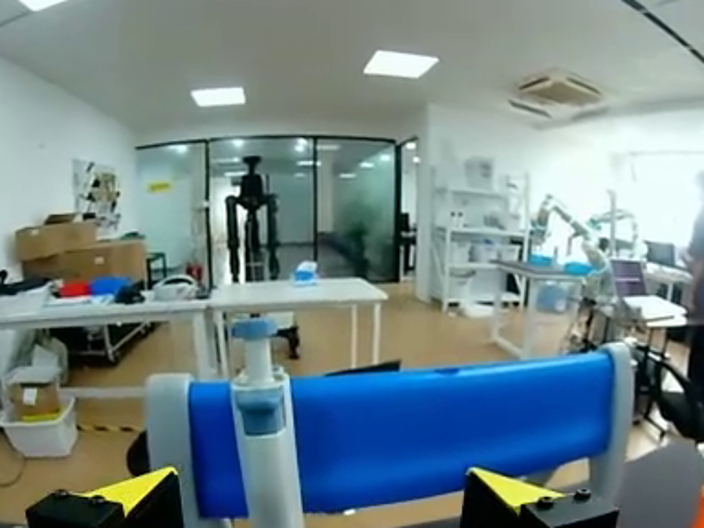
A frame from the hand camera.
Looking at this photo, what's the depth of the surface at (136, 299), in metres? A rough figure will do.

1.6

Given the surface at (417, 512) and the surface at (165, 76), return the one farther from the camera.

surface at (165, 76)

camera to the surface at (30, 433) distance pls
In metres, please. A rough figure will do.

1.3

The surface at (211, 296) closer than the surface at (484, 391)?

nope

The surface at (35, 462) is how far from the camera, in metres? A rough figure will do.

1.3

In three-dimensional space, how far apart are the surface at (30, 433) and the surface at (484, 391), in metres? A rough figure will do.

2.1

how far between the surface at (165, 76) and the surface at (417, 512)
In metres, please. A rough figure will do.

4.1

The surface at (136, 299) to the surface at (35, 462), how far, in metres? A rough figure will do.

1.1

